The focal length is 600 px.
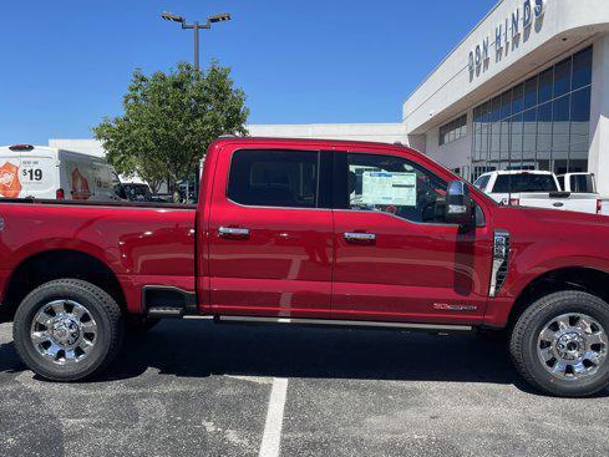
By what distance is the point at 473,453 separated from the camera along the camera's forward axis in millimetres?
3793

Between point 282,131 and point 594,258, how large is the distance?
4771 centimetres

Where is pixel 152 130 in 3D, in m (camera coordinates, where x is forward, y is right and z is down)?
(25.15, -6.34, -4.10)

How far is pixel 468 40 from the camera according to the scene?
30103mm

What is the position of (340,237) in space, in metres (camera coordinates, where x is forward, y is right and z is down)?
(4.76, 0.28, 0.07)

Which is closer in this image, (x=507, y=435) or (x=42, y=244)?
(x=507, y=435)

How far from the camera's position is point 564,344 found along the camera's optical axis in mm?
4795

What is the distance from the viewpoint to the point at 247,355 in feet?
19.3

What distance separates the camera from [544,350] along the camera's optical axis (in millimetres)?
4805

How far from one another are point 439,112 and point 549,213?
110 ft

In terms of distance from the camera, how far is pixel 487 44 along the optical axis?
88.3 feet

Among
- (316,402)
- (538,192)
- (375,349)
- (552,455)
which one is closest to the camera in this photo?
(552,455)

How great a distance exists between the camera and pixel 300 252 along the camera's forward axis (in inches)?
188

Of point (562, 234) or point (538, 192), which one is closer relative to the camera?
point (562, 234)

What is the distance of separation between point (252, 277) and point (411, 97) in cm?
4520

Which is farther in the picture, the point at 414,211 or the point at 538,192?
the point at 538,192

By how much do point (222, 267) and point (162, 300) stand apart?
596 mm

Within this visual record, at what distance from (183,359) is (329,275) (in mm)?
1855

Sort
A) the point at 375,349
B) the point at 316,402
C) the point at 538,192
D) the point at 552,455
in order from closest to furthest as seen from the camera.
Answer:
the point at 552,455 → the point at 316,402 → the point at 375,349 → the point at 538,192

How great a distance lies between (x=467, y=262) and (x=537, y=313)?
67 centimetres

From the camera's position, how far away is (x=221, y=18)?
24.1 m

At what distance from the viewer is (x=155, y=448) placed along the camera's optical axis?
12.4 ft

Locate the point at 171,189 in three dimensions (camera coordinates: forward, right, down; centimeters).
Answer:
(3313, -734, -212)
